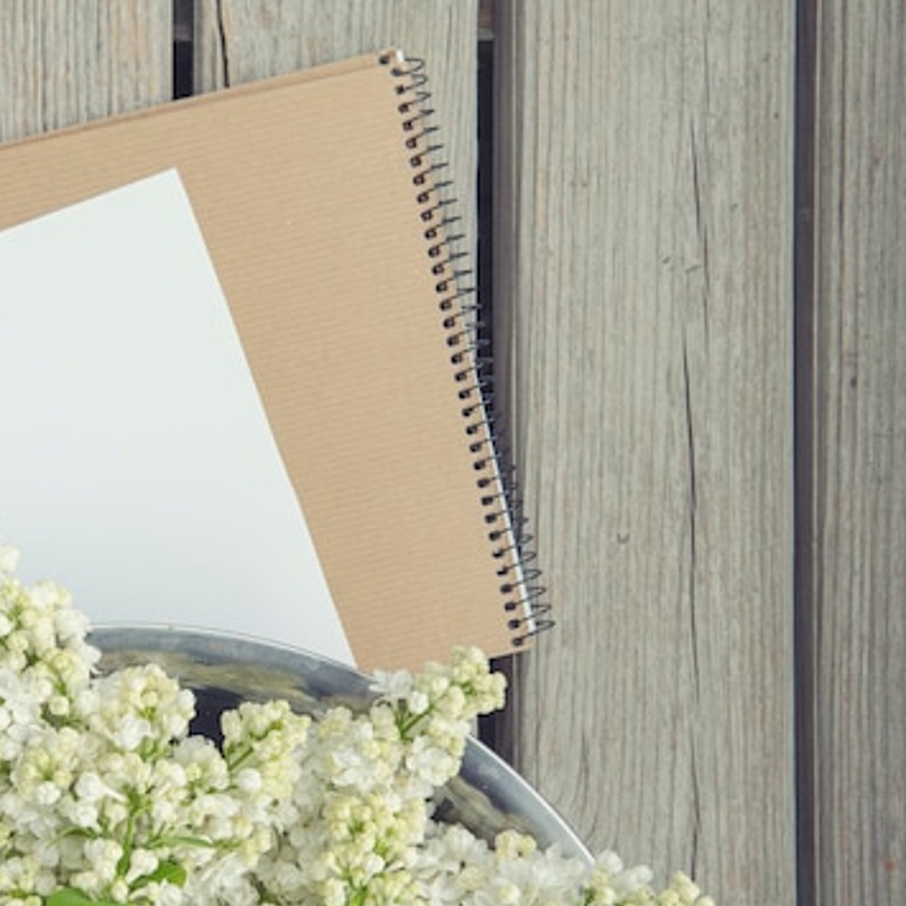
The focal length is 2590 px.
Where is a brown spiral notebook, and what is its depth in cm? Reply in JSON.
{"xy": [289, 292], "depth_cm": 93.8}
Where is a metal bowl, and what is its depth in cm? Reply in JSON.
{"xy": [215, 695], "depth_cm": 81.3}
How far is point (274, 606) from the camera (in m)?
0.923
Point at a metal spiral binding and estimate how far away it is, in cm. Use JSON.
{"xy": [468, 353], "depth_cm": 94.1}
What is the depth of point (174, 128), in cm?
93.1
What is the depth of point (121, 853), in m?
0.712
